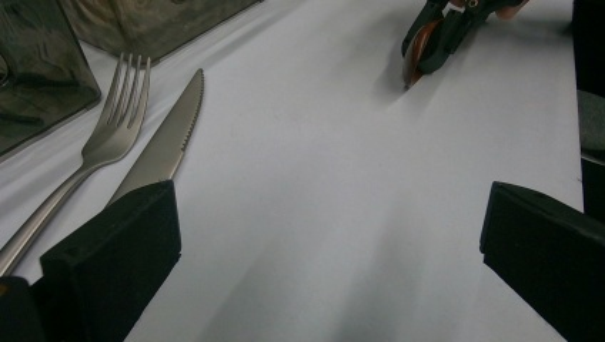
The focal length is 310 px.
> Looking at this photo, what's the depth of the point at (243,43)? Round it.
Roughly 9 in.
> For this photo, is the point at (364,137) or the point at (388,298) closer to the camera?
The point at (388,298).
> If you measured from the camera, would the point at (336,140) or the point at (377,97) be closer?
The point at (336,140).
